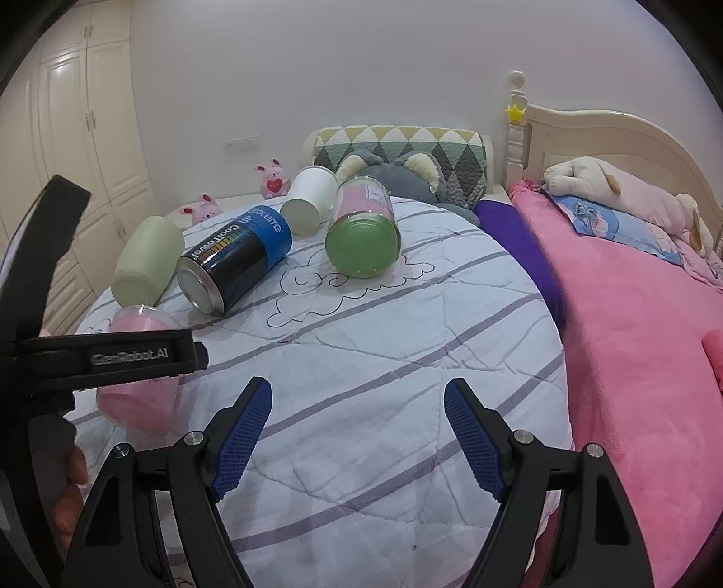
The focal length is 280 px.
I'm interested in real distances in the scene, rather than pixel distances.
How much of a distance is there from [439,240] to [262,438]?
26.3cm

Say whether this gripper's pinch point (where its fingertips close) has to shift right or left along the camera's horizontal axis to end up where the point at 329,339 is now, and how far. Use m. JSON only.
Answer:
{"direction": "left", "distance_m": 0.020}

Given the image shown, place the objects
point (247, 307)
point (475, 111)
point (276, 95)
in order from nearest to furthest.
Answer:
point (247, 307) → point (475, 111) → point (276, 95)

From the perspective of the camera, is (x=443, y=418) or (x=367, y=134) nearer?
(x=443, y=418)

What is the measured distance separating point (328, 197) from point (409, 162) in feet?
2.054

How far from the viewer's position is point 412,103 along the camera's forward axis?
0.881 meters

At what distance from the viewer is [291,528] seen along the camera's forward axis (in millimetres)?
99

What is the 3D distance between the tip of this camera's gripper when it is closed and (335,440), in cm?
3.6

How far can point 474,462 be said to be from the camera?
7.9cm

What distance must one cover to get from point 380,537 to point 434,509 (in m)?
0.028

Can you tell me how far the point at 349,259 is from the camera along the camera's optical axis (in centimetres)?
23.8

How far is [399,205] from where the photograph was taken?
37.8 cm

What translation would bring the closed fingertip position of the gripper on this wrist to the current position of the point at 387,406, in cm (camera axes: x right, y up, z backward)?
(1.6, -1.8, -2.1)

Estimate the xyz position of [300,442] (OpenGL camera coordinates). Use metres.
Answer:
(-0.030, -0.071, -0.136)

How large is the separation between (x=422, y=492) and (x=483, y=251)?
0.815 ft

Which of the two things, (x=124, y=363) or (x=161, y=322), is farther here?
(x=161, y=322)

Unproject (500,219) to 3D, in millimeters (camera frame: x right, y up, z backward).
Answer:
(413, 260, -697)

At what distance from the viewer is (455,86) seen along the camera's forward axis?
0.776 metres

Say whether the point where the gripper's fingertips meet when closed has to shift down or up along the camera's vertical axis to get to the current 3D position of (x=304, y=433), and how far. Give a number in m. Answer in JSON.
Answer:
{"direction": "down", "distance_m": 0.031}

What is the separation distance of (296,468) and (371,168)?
2.980 feet

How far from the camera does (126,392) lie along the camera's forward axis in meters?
0.107

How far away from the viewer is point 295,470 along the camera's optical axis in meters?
0.123

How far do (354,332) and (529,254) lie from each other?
562 mm

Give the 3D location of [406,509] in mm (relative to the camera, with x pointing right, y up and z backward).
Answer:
(23, -93, -104)

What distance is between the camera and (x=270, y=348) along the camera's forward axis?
193 mm

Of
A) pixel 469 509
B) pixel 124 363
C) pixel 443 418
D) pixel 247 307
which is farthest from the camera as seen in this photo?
pixel 247 307

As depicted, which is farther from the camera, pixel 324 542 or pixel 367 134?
pixel 367 134
